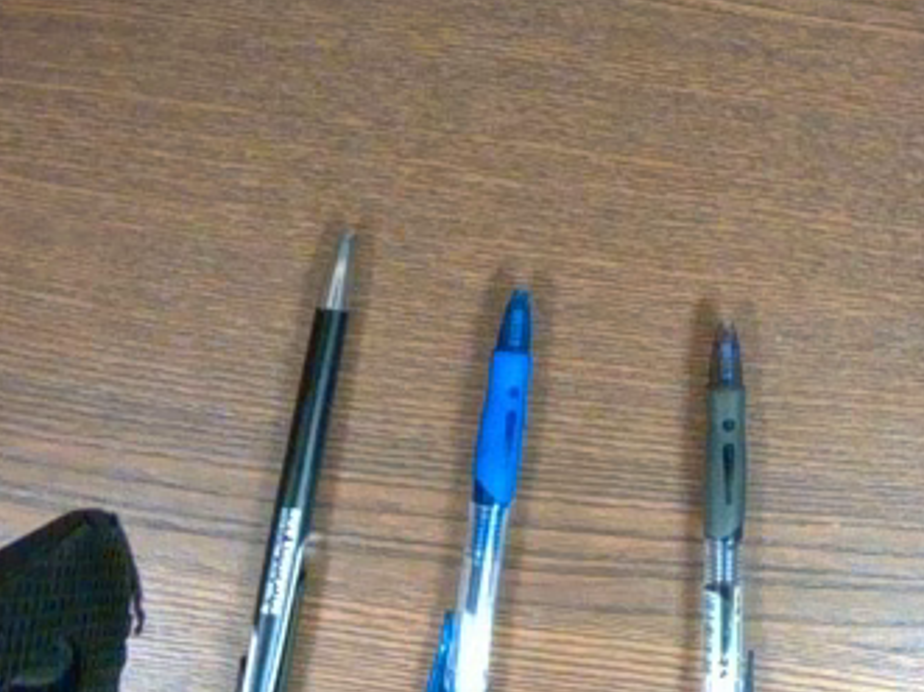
**From the camera's view, to reach the blue pen at pixel (462, 657), which way must the black pen at pixel (283, 573) travel horizontally?**
Right.

**Is the blue pen at pixel (462, 657) sitting left or right of the grey pen at pixel (729, 682) in the photo?**
Left.

**Compared with the grey pen at pixel (729, 682), is the black pen at pixel (283, 573) down or up in the picture?**
Up.

**Retreating from the blue pen at pixel (462, 657): gripper down or up in the image?**
Up.

